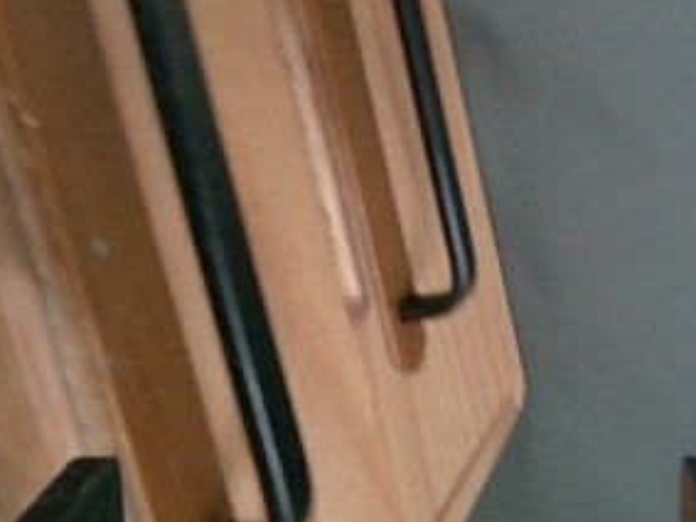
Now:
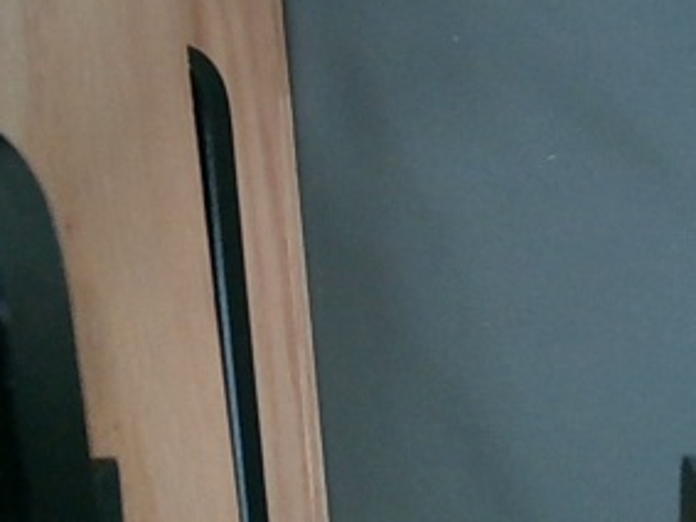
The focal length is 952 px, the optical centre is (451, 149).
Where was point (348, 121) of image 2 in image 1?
out of view
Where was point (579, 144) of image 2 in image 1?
out of view
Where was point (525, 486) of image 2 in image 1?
[671, 250]
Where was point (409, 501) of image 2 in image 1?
[573, 281]
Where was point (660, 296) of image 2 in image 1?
out of view
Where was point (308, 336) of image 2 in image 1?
[469, 151]
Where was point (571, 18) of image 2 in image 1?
out of view
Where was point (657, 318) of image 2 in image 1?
out of view
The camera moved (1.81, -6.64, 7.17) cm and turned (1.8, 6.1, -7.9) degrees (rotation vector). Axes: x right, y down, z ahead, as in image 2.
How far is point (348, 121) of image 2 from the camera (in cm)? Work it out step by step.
In image 1: out of view, so can't triangulate
Estimated depth ≈ 38.8 cm
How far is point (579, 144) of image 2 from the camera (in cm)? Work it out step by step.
In image 1: out of view, so can't triangulate
Estimated depth ≈ 36.5 cm
